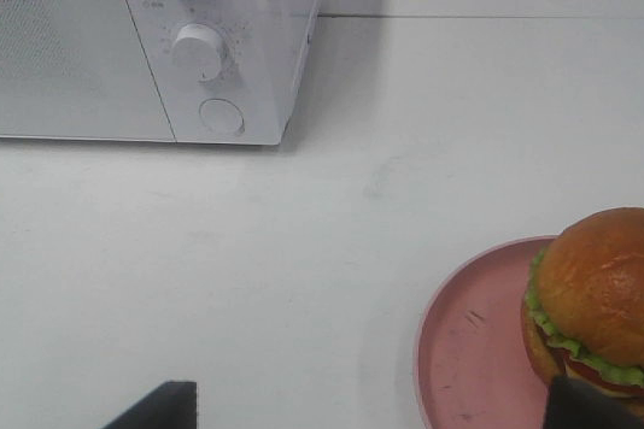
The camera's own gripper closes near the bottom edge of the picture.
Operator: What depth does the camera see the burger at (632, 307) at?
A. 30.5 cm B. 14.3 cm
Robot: A
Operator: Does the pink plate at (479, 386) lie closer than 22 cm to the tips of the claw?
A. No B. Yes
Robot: A
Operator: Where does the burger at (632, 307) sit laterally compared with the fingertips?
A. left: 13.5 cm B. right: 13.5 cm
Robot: B
